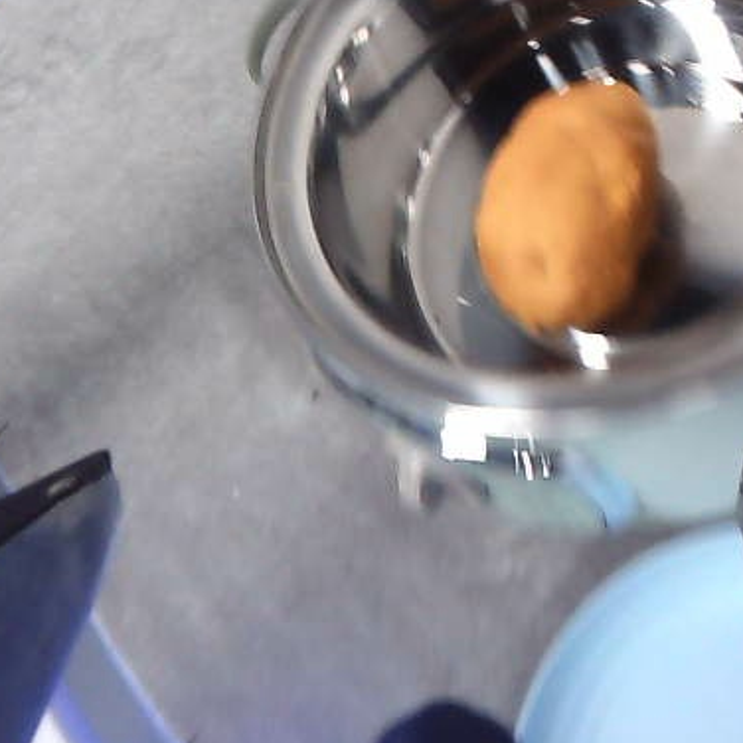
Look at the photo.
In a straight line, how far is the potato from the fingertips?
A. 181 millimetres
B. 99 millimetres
A. 181 millimetres
